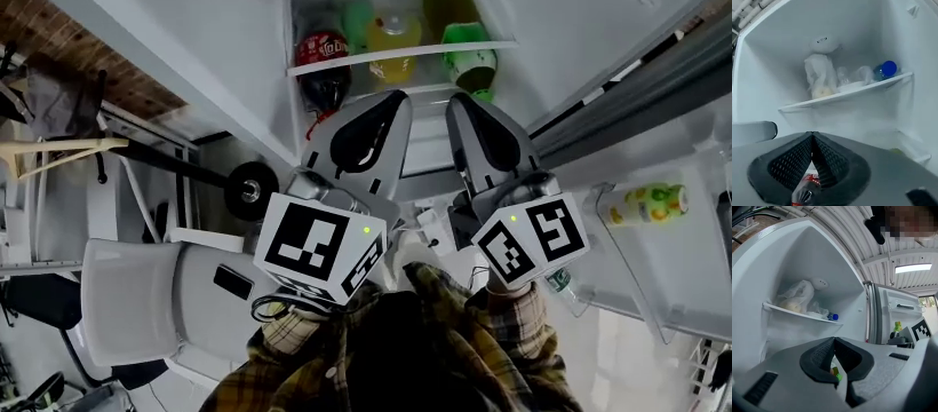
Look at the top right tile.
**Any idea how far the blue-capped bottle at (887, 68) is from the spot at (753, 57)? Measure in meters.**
~0.405 meters

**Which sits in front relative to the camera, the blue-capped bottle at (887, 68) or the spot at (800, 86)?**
the blue-capped bottle at (887, 68)

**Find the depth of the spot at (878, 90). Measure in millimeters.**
~493 millimeters

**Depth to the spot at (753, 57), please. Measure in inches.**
~8.8 inches

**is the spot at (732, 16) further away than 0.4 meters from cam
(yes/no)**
yes

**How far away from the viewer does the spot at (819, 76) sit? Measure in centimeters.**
~37.9 centimeters

